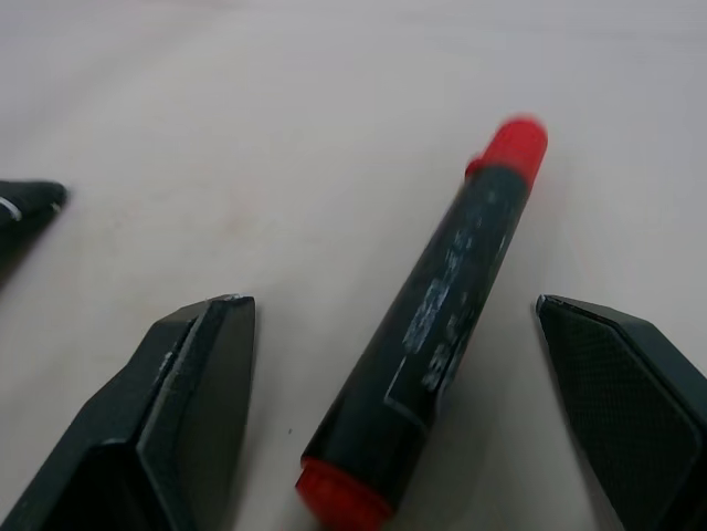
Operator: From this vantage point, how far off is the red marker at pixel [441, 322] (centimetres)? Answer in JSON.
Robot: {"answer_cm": 8.0}
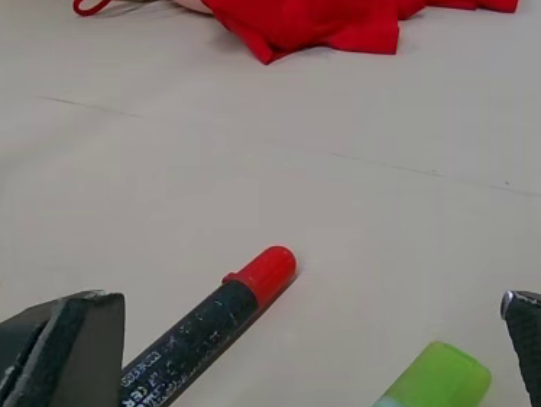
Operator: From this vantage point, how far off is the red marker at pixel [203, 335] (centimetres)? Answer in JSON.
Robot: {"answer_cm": 20.3}
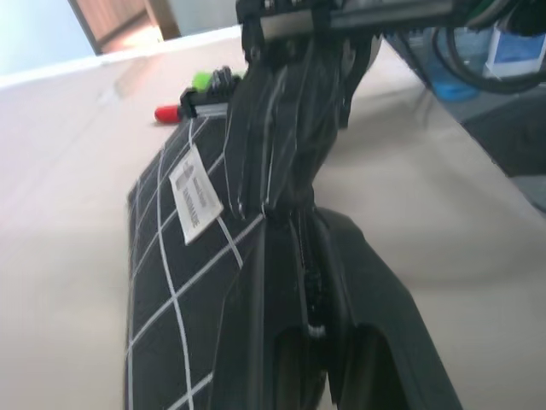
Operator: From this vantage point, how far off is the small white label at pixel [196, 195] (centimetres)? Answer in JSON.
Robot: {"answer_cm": 16.0}
